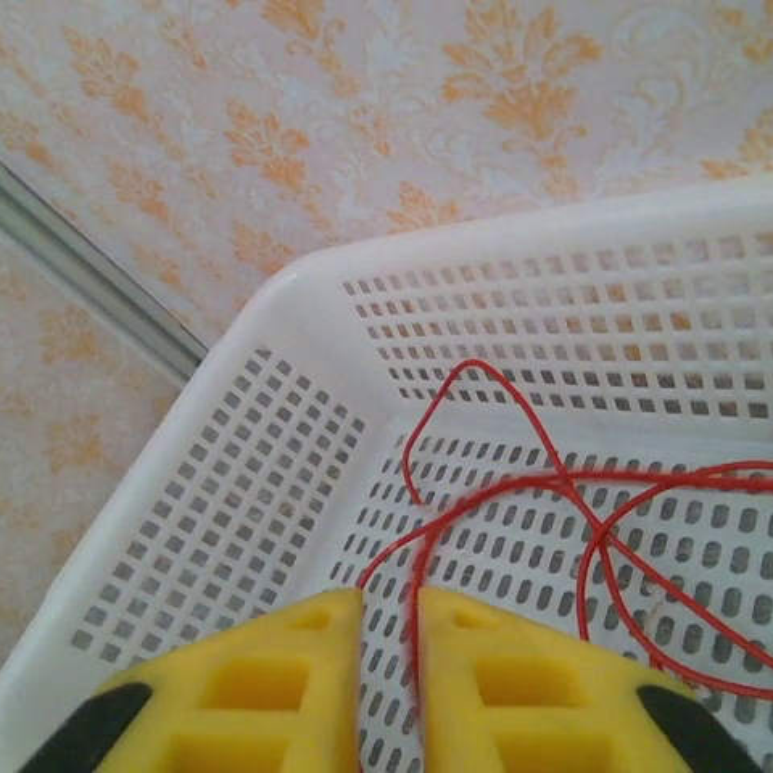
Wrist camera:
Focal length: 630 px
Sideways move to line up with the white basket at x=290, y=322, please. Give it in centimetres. Close to 5.5 centimetres left.
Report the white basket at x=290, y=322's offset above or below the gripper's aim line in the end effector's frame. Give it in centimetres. Shift 4.6 centimetres down.
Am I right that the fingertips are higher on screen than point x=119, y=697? Yes.
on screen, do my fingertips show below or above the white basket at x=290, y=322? The fingertips appear below the white basket at x=290, y=322 in the picture.
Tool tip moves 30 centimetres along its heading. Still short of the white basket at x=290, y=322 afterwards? no
